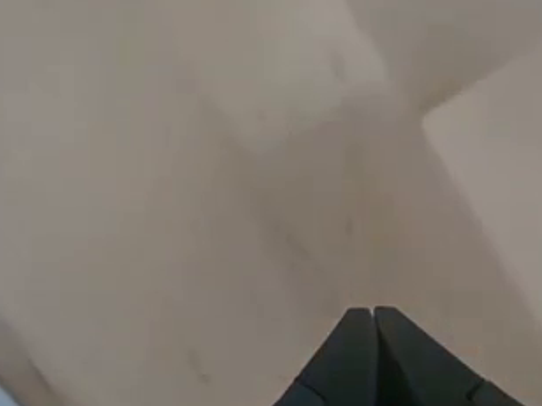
**Question:** How far from the camera would you say the point at column 76, row 250 is in centimetres?
**Answer:** 17.6

**Question:** Would you say the point at column 196, row 87 sits under 10 cm away from the camera? (yes/no)
**Answer:** no

**Question:** I need to know if the point at column 417, row 208 is closer than 7 cm to the camera. (yes/no)
**Answer:** no

